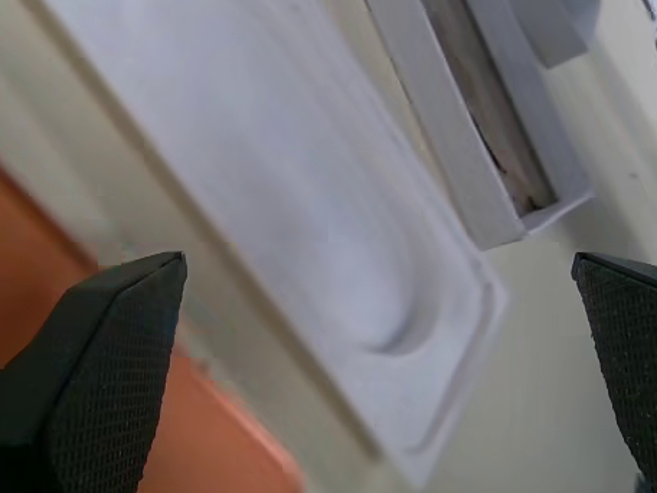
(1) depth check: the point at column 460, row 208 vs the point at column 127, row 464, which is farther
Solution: point at column 460, row 208
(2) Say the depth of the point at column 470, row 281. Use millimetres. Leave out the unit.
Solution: 220
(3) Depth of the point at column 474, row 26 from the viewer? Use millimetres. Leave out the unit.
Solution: 301
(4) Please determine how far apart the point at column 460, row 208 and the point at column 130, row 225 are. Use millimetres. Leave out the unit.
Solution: 143
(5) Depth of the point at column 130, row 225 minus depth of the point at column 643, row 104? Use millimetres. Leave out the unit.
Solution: -389
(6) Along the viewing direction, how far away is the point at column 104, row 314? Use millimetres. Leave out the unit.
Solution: 71
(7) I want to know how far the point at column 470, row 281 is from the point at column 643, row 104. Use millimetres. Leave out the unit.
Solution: 411
